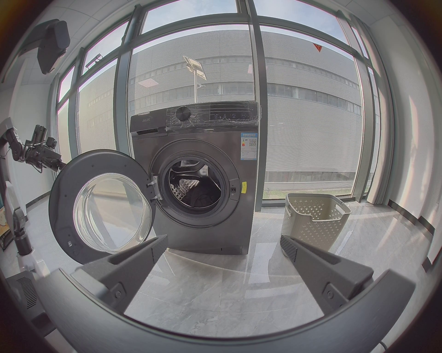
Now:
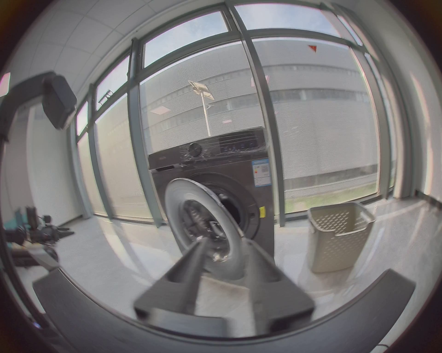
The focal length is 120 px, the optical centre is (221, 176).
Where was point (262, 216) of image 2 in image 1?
[243, 191]
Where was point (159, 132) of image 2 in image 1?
[143, 104]
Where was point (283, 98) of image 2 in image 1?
[275, 92]
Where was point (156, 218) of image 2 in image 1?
[129, 194]
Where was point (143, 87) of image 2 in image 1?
[135, 57]
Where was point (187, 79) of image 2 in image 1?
[183, 55]
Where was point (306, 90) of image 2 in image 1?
[300, 89]
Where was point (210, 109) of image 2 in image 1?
[201, 90]
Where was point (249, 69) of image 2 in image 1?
[249, 55]
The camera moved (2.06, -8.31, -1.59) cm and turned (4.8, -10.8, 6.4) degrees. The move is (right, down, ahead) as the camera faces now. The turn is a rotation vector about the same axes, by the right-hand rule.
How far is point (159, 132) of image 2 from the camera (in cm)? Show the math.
Match in image 1: (143, 104)
Lens distortion: too large to triangulate
Estimated depth ≈ 120.9 cm
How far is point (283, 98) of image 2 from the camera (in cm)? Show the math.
Match in image 1: (275, 92)
Lens distortion: too large to triangulate
Estimated depth ≈ 82.4 cm
